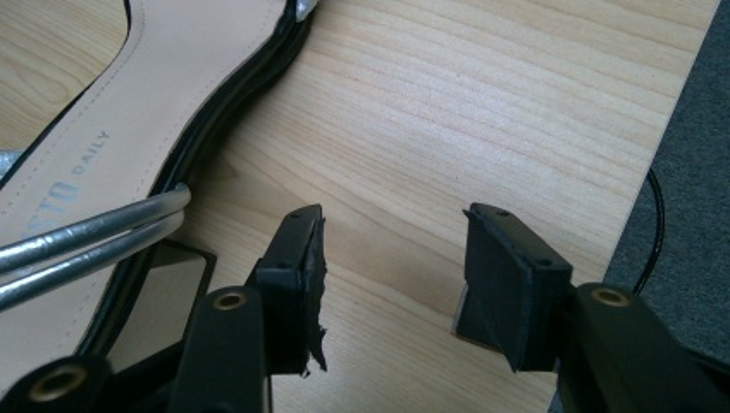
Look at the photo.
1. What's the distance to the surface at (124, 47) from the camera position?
Roughly 14.1 cm.
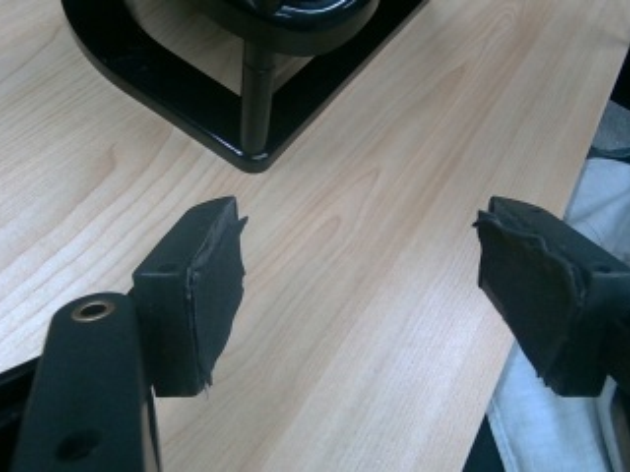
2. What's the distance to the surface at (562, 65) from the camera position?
Roughly 37.7 cm.
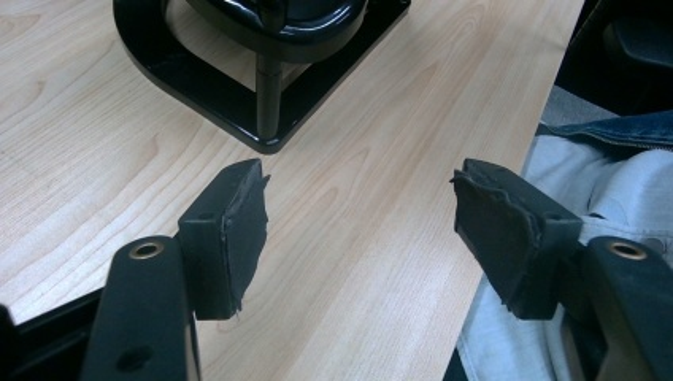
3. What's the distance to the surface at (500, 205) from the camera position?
Roughly 8.3 cm.
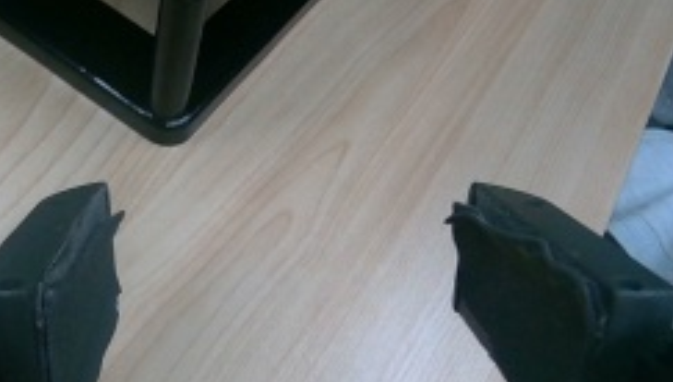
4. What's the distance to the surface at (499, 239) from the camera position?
Roughly 9.6 cm.
